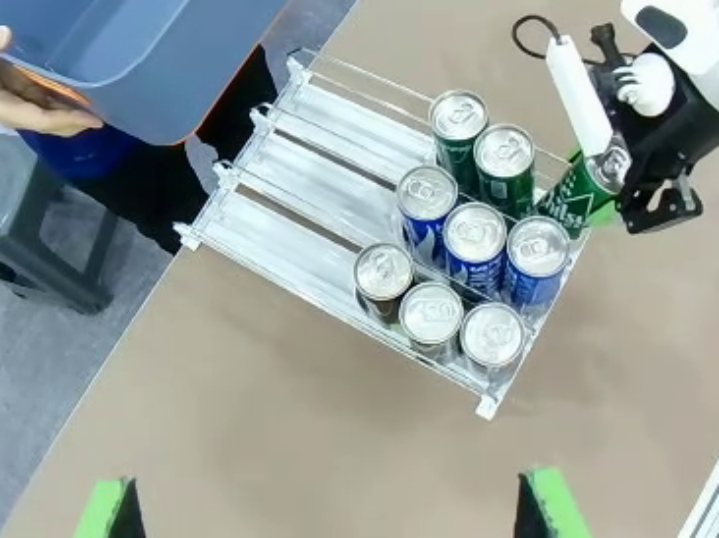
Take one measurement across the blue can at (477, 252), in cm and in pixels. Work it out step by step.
Actual size: about 4.6 cm
Endpoints: (446, 252), (503, 252)
Size in pixels = 503 - 446 = 57 px
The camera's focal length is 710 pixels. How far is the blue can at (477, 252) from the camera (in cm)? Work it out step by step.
Depth = focal length * actual size / size in pixels = 710 * 4.6 / 57 = 57.3 cm
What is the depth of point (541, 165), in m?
0.715
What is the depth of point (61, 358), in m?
1.739
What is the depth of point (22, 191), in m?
1.422
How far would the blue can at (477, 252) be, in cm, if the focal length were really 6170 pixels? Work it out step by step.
Depth = focal length * actual size / size in pixels = 6170 * 4.6 / 57 = 497.9 cm
